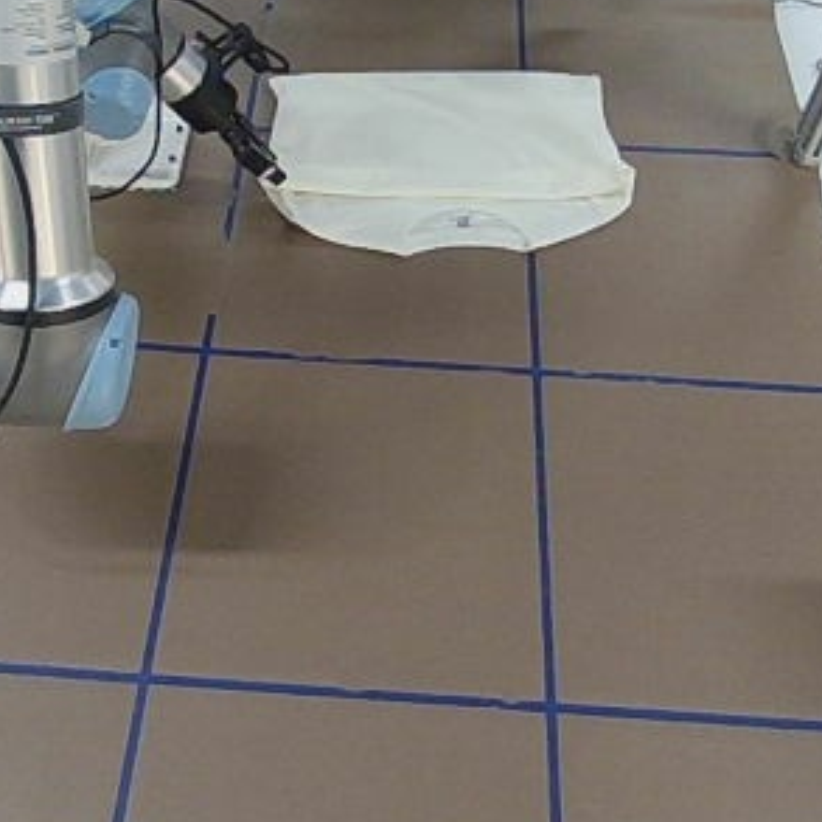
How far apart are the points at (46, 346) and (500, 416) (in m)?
0.567
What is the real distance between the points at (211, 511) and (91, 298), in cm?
36.8
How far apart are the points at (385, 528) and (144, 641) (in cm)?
27.6
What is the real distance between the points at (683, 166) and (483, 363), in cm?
45.9
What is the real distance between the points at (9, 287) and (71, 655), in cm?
41.0
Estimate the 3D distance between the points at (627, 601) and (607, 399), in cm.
25.5
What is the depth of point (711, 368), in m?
1.244
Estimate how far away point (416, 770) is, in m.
0.973
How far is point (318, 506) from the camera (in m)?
1.131
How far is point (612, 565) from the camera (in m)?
1.091
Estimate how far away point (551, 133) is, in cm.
145.1
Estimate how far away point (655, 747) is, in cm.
98.4
